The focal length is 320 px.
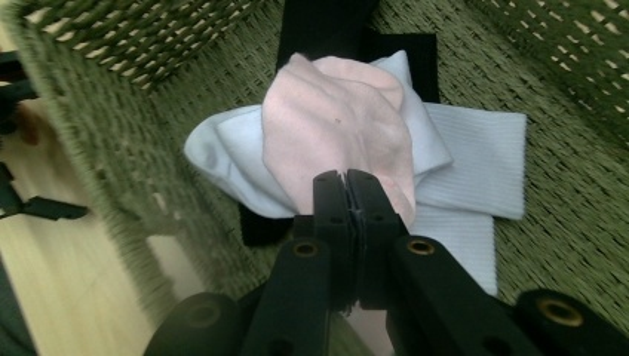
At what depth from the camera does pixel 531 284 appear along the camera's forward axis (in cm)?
19.9

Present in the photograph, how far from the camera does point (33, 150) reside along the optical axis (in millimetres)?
304

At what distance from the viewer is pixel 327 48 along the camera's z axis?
0.240m

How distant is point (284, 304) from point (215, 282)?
134mm

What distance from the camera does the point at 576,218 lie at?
0.656ft

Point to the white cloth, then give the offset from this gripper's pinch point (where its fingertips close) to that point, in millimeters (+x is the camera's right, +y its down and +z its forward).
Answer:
(475, 149), offset (96, -25, 96)

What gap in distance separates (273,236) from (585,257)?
0.649ft

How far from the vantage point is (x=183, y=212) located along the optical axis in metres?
0.195

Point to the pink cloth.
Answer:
(334,117)

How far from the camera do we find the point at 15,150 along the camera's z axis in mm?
310

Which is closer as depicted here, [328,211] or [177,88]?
[328,211]

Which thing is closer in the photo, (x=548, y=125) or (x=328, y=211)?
(x=328, y=211)

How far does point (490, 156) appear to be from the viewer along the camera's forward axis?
0.674ft

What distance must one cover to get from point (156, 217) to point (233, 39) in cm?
17.4

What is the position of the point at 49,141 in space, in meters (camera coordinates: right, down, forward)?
(-0.249, -0.034, 0.301)

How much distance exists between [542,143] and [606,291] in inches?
3.76

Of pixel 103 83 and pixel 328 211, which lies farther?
pixel 103 83

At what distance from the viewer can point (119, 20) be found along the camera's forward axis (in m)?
0.212

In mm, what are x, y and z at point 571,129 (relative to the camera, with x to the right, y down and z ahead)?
(168, -31, 208)
